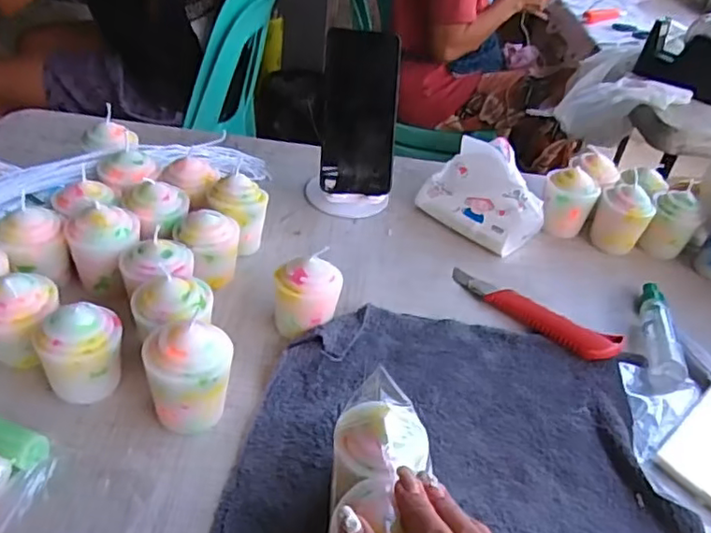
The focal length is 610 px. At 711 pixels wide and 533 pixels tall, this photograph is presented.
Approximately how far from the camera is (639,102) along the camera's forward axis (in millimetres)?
1087

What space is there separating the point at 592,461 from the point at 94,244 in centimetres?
42.6

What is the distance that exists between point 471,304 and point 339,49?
0.279 m

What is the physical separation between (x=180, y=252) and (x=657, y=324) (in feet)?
1.428

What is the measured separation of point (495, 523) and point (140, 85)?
3.839 ft

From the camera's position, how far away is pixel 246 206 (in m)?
0.573

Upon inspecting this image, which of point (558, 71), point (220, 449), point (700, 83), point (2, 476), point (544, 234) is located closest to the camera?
point (2, 476)

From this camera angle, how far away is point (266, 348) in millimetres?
510

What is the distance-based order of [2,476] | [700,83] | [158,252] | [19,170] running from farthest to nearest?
[700,83] > [19,170] > [158,252] > [2,476]

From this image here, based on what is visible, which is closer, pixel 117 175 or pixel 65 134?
pixel 117 175

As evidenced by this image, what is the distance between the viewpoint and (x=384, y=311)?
554mm

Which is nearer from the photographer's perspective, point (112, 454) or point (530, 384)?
point (112, 454)

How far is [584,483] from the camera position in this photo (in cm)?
43.5

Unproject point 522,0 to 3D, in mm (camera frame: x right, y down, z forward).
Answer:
(391, -622, 1420)

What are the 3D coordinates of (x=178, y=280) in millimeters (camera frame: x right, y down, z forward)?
(-130, 11, 447)

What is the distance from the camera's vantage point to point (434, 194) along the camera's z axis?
2.223ft

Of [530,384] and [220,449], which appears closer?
[220,449]

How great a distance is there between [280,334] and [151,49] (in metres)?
0.938

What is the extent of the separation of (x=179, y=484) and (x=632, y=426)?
343mm

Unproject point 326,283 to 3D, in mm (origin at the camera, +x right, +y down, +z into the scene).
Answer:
(-24, 14, 502)

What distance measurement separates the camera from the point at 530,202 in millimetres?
635

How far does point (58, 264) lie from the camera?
1.684 feet

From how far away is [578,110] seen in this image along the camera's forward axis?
45.73 inches
